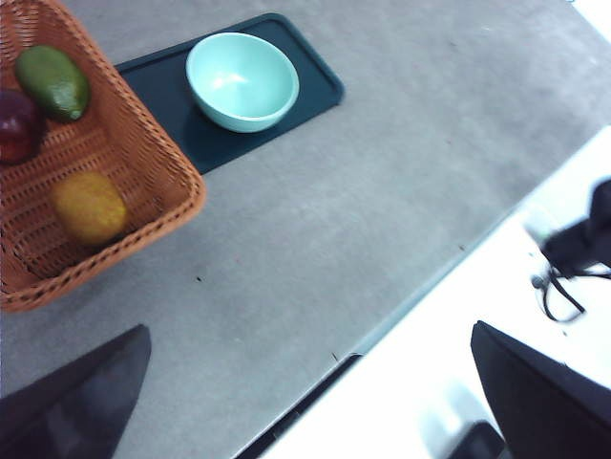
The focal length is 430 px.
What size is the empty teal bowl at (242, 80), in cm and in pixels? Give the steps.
True size ≈ 12.2 cm
Edge pixels: (201, 40), (280, 119)
Size in the image = √((280 - 201)² + (119 - 40)²) = 112 px
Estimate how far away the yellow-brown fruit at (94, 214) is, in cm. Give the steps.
True size ≈ 6.7 cm
Edge pixels: (70, 175), (110, 240)
Size in the image = √((110 - 70)² + (240 - 175)²) = 76 px
Depth = focal length × true size / size in the image = 430 × 6.7 / 76 = 37.9 cm
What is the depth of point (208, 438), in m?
0.379
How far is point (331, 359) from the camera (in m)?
0.439
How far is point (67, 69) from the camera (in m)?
0.412
